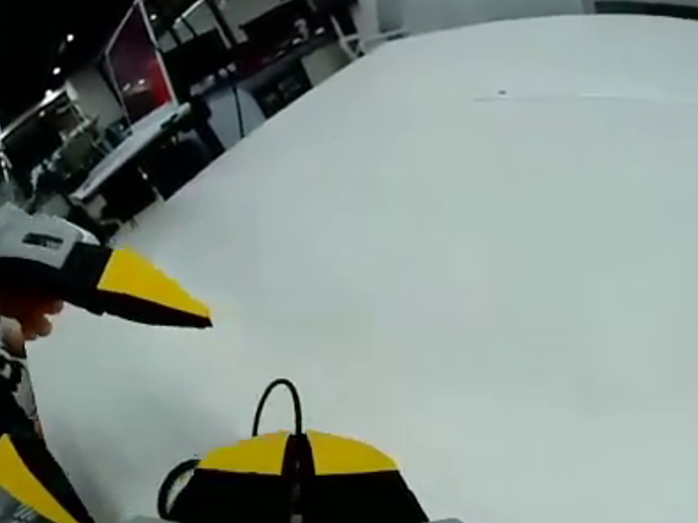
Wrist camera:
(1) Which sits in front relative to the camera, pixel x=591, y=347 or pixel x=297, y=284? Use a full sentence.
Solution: Of pixel x=591, y=347 and pixel x=297, y=284, the one in front from the camera's view is pixel x=591, y=347.
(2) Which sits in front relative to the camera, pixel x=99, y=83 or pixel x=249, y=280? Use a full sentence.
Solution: Of pixel x=99, y=83 and pixel x=249, y=280, the one in front from the camera's view is pixel x=249, y=280.
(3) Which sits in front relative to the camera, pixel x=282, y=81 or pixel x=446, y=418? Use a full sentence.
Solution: Of pixel x=282, y=81 and pixel x=446, y=418, the one in front from the camera's view is pixel x=446, y=418.
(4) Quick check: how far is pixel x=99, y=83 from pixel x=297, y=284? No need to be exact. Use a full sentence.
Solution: The estimated distance from pixel x=297, y=284 to pixel x=99, y=83 is 530 centimetres.
